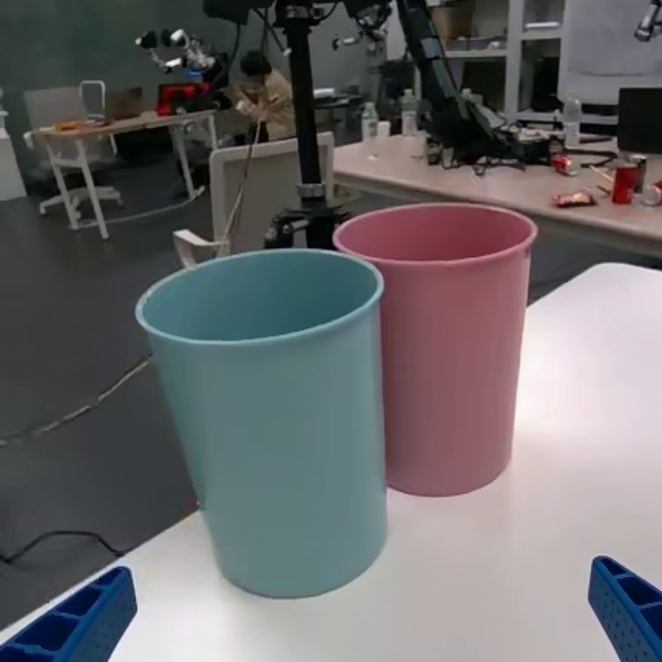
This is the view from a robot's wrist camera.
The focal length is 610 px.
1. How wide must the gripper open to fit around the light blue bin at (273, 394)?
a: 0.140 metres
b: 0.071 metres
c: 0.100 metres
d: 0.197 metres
a: 0.140 metres
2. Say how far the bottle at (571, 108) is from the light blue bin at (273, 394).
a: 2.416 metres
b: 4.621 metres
a: 2.416 metres
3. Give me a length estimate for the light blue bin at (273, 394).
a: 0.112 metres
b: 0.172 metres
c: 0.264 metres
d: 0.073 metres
c: 0.264 metres
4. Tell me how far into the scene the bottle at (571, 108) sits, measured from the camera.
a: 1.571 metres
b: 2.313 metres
b: 2.313 metres
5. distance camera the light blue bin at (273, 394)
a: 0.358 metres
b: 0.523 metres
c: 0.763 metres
a: 0.358 metres
